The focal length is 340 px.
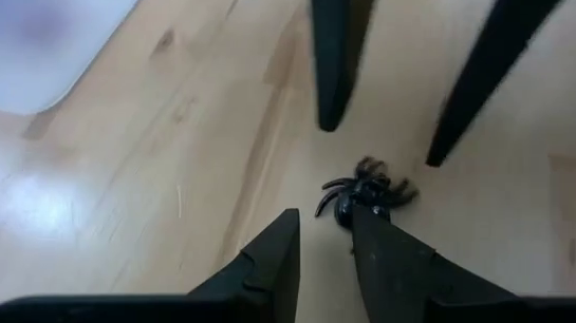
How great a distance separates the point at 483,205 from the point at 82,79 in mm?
187

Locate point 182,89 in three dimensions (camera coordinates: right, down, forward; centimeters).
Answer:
(-4.8, -3.3, 15.8)

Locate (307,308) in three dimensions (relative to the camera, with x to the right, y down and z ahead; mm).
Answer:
(6, 45, 104)

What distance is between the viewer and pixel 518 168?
111 millimetres

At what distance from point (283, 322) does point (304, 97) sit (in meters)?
0.094

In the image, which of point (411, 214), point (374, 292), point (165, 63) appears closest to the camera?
point (374, 292)

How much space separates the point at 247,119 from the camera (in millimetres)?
142

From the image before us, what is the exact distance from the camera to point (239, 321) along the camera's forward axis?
0.036 m

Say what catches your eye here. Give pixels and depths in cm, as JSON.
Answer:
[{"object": "black spider", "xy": [366, 191], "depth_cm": 11.6}]

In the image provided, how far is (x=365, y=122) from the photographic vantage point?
131mm

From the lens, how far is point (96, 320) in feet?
0.116

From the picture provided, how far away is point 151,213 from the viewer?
0.427 feet

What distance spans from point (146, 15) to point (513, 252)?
20.2cm

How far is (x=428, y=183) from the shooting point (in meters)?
0.115

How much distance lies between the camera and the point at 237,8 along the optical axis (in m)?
0.177

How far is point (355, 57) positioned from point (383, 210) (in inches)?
1.96

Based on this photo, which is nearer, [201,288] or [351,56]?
[201,288]

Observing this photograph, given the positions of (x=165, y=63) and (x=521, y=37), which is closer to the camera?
(x=521, y=37)
